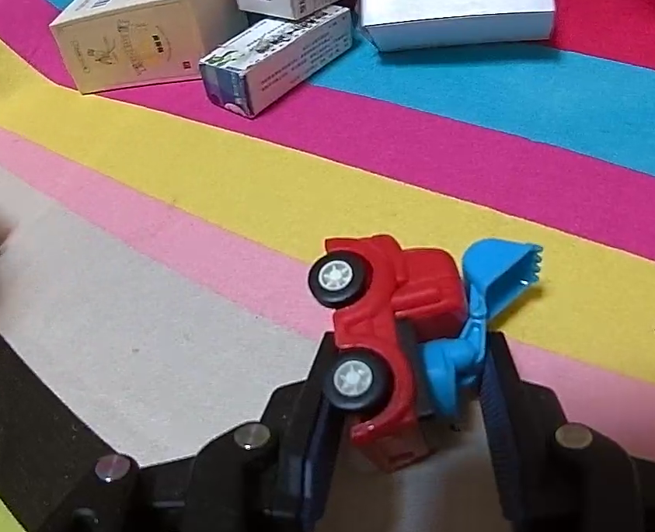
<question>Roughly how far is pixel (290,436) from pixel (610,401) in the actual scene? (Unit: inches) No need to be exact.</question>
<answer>3 inches</answer>
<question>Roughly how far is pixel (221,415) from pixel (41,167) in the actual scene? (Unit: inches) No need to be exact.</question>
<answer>6 inches</answer>
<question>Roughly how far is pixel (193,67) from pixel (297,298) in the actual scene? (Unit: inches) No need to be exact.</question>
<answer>6 inches</answer>
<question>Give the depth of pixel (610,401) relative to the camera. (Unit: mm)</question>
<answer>102 millimeters</answer>
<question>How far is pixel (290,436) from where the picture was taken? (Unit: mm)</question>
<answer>83 millimeters</answer>
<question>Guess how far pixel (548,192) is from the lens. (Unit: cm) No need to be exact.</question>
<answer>14 centimeters</answer>
